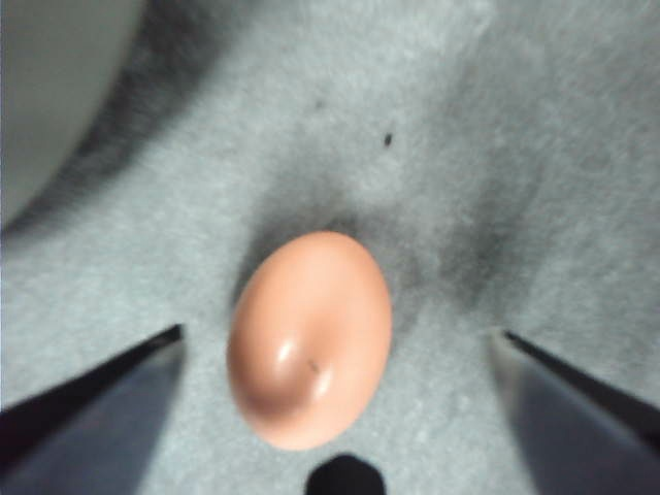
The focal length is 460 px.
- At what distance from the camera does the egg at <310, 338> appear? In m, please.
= 0.115
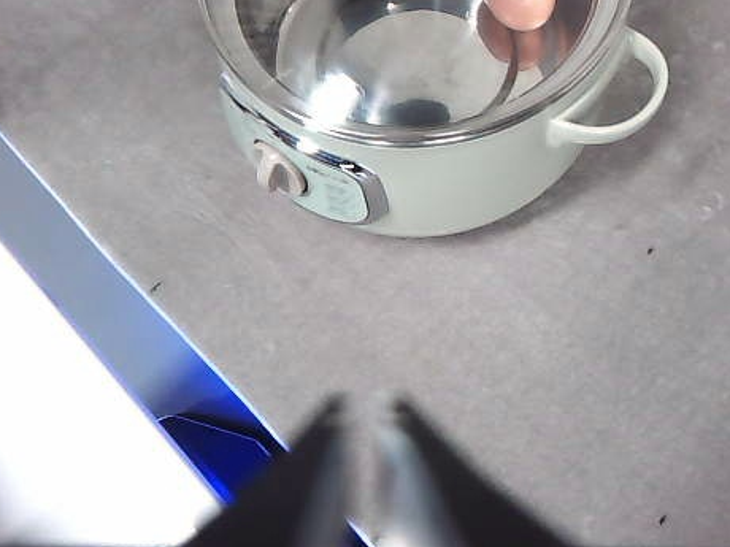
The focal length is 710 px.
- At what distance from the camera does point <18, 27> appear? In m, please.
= 0.575
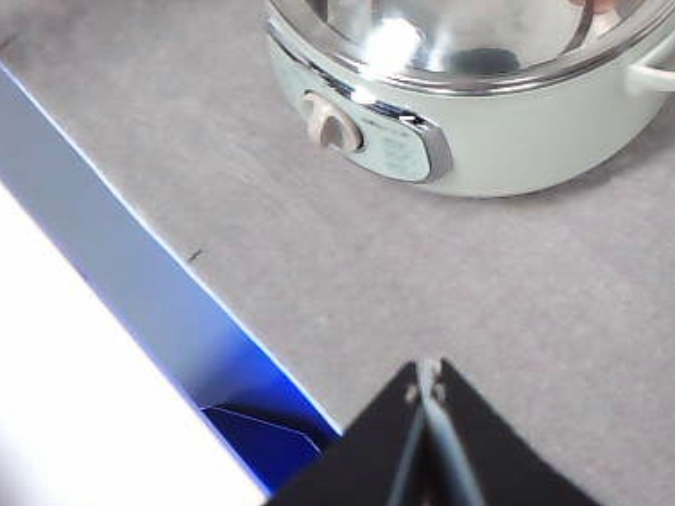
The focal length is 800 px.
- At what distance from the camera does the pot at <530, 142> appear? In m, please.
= 0.397
